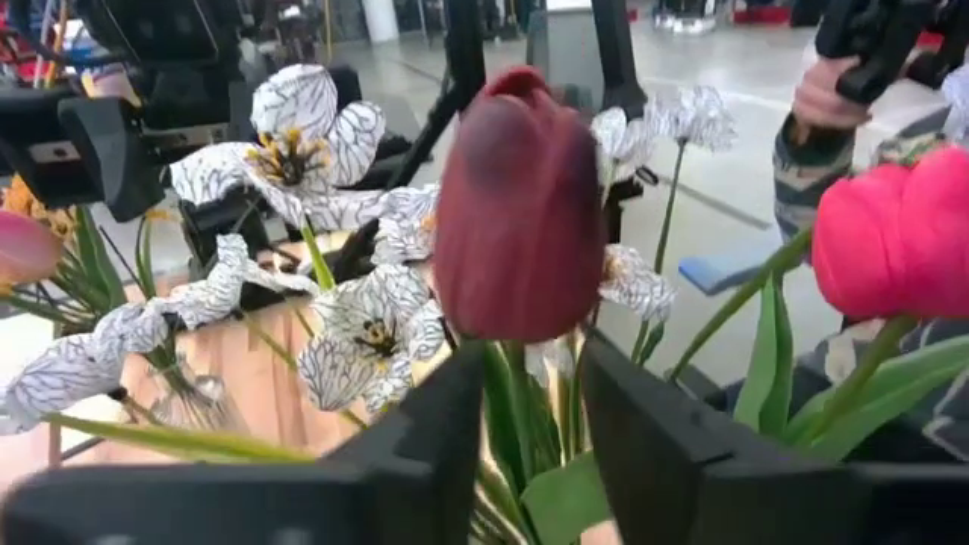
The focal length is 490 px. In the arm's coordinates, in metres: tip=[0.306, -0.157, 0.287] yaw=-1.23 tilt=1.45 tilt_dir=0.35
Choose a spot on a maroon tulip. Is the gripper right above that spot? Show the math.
Maroon tulip: at (518, 212)
Going straight down, the gripper lands at: (534, 362)
Gap right in the image ≈ -0.001 m
Gap up in the image ≈ 0.000 m
Image right, in the arm's axes = (cos(yaw), sin(yaw)) = (cos(-1.23), sin(-1.23)) = (0.334, -0.942)
Image up, in the arm's axes = (-sin(yaw), cos(yaw)) = (0.942, 0.334)
Move = gap right × image right + gap up × image up = -0.001 × (0.334, -0.942) + 0.000 × (0.942, 0.334) = (0.000, 0.001) m
Goal = tip + move = (0.306, -0.157) + (0.000, 0.001) = (0.306, -0.156) m
Distance to move = √(0.000² + 0.001²) = 0.001 m
Lined up (within 0.02 m)? 0.001 < 0.02, so yes
